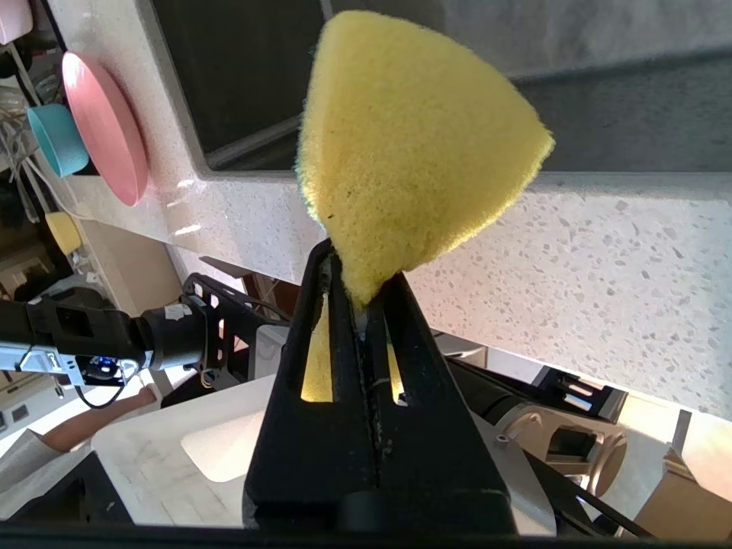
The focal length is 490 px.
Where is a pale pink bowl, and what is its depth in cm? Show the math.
Position in the image: (97, 101)
Edges: (77, 54), (138, 199)
Span in the image = √((138 - 77)² + (199 - 54)²) = 157 px
True span ≈ 18.8 cm
Depth = focal length × true span / span in the image = 490 × 18.8 / 157 = 58.7 cm
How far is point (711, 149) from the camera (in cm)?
20.4
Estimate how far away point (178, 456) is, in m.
0.36
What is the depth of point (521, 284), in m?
0.26
